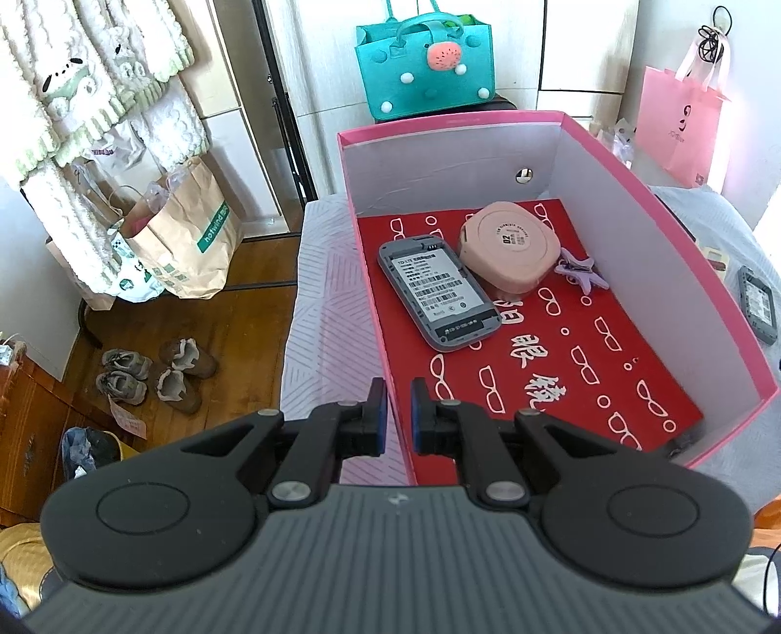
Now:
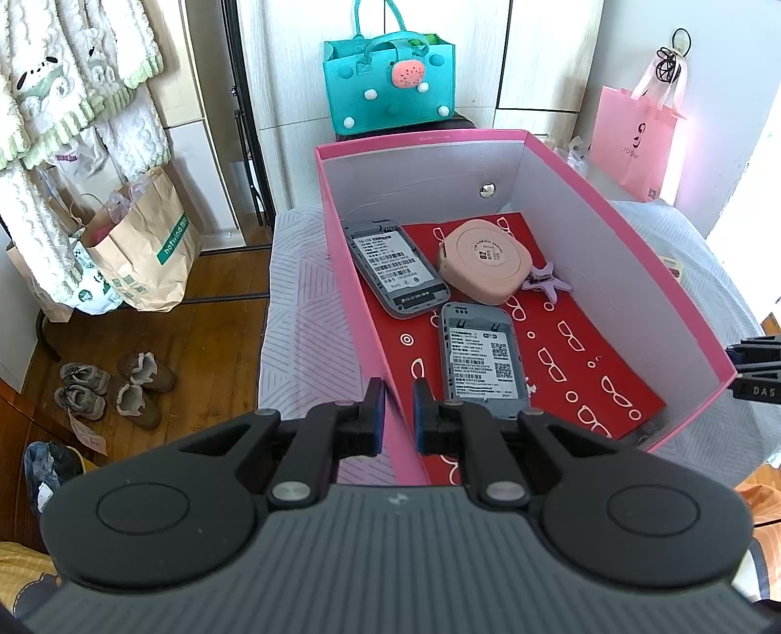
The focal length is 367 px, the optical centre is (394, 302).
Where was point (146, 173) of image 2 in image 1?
[184, 164]
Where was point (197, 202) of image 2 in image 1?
[238, 190]
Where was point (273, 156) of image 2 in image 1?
[312, 142]
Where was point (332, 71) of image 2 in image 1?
[365, 56]
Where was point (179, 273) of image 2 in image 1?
[220, 260]
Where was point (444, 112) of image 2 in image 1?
[485, 95]
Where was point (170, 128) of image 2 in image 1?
[206, 118]
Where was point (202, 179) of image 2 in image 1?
[242, 167]
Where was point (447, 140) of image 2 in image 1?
[478, 122]
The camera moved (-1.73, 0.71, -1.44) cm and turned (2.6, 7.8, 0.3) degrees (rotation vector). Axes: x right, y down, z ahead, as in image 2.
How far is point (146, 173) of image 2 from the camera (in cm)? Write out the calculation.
Match in image 1: (184, 164)
Lens distortion: too large to triangulate
Estimated depth ≈ 81.1 cm
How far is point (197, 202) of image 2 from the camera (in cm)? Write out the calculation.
Match in image 1: (238, 190)
Lens distortion: too large to triangulate
Estimated depth ≈ 109.5 cm
